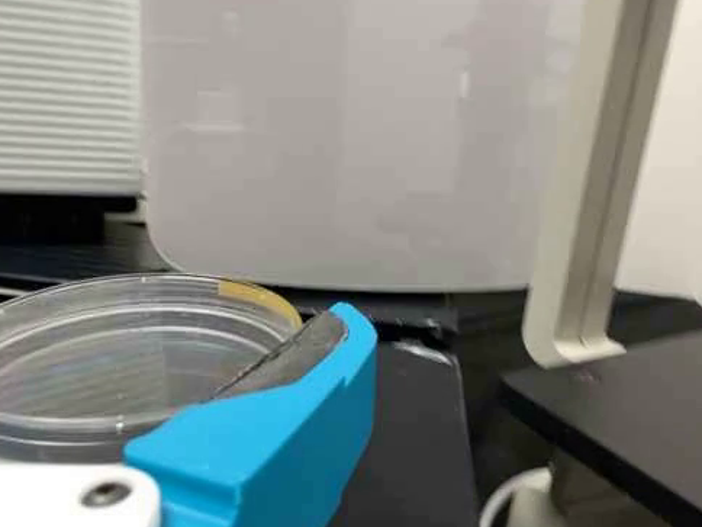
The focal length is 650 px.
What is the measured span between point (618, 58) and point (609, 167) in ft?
0.158

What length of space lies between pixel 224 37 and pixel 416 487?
26.0cm

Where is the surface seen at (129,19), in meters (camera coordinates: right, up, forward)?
(-0.146, 0.161, 0.433)

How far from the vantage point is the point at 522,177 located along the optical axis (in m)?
0.399

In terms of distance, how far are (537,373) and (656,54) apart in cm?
15.2

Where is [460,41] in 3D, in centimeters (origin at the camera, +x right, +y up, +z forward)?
(6.2, 12.6, 37.1)

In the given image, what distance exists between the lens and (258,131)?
0.375 m

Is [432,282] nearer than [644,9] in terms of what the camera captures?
No

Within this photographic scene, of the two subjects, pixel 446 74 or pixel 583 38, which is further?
pixel 446 74

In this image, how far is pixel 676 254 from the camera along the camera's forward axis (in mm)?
825

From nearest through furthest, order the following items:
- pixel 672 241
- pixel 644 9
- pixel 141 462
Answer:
pixel 141 462, pixel 644 9, pixel 672 241

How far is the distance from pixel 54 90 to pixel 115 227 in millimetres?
140

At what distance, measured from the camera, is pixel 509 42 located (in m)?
0.375

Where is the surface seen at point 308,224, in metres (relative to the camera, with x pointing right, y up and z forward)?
(-0.026, 0.024, 0.394)

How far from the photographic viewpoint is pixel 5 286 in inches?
15.71

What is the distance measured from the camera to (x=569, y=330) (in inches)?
12.64

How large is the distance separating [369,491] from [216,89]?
246mm

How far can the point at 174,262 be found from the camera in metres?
0.395

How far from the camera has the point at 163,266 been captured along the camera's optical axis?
444 mm

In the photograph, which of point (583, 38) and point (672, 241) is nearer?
point (583, 38)

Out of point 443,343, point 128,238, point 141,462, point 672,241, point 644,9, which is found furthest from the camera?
point 672,241

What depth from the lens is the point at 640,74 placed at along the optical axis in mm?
291

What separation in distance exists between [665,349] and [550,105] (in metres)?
0.163
